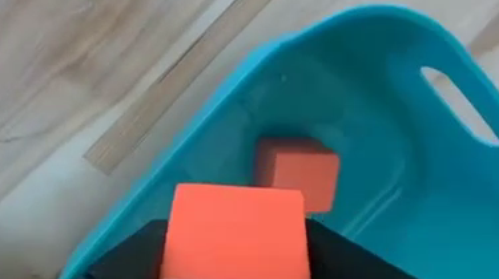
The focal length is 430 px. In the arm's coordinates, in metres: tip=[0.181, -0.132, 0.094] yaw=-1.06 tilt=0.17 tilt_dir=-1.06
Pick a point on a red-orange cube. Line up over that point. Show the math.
Red-orange cube: at (234, 261)
Going straight down, the gripper lands at: (237, 242)
Gap right in the image ≈ -0.006 m
Gap up in the image ≈ 0.007 m, ignoring height (the point only appears below the landing spot because of the viewpoint)
Image right, in the arm's axes = (cos(yaw), sin(yaw)) = (cos(-1.06), sin(-1.06)) = (0.489, -0.872)
Image up, in the arm's axes = (-sin(yaw), cos(yaw)) = (0.872, 0.489)
Move = gap right × image right + gap up × image up = -0.006 × (0.489, -0.872) + 0.007 × (0.872, 0.489) = (0.003, 0.009) m
New position = tip + move = (0.181, -0.132) + (0.003, 0.009) = (0.184, -0.123) m
Length of the move = √(0.003² + 0.009²) = 0.009 m
Lined up before moving (within 0.02 m)? 0.009 < 0.02, so yes
